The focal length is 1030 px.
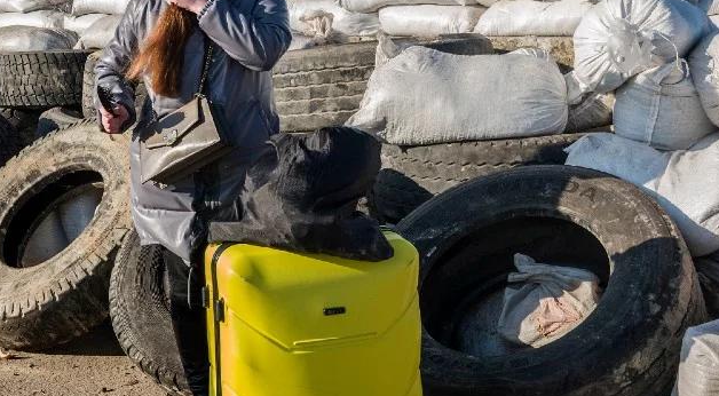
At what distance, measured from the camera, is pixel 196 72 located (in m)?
2.76

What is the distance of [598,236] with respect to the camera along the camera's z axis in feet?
11.3

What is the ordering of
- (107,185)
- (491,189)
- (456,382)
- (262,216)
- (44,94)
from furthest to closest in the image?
(44,94)
(107,185)
(491,189)
(456,382)
(262,216)

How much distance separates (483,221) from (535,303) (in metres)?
0.33

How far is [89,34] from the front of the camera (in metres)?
7.14

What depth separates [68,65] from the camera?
6.23 meters

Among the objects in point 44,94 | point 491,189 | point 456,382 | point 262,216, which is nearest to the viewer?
point 262,216

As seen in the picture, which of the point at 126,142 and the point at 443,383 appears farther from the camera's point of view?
the point at 126,142

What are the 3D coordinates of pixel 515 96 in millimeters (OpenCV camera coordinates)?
(638, -420, 4343)

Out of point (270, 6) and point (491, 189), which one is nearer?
point (270, 6)

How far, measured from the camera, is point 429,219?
3.72 m

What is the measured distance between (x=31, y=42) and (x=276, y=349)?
5448 mm

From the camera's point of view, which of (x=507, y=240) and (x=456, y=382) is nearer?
(x=456, y=382)

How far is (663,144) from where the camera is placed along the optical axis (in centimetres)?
421

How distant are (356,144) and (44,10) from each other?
7.49 metres

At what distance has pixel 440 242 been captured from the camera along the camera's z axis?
3661 millimetres

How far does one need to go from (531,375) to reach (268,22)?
1.23 m

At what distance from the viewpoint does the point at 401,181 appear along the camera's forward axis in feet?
14.4

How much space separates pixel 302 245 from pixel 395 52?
2.38 m

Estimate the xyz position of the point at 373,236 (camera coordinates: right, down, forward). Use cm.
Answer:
(3, 9, 251)

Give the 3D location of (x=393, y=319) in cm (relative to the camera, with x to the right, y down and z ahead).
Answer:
(8, 30, 255)

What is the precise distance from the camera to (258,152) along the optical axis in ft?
9.28

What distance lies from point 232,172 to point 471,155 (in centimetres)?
166
